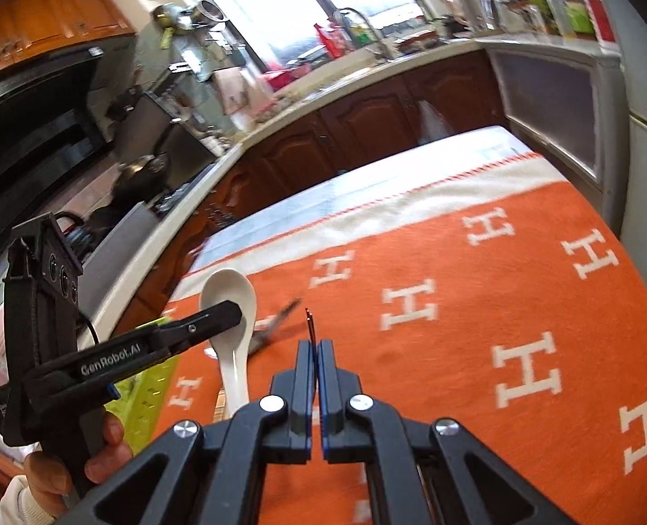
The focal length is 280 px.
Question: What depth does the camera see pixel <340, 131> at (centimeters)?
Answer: 102.4cm

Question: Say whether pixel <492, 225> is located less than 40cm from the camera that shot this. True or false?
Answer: True

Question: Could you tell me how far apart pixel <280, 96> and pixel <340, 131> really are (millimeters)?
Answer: 597mm

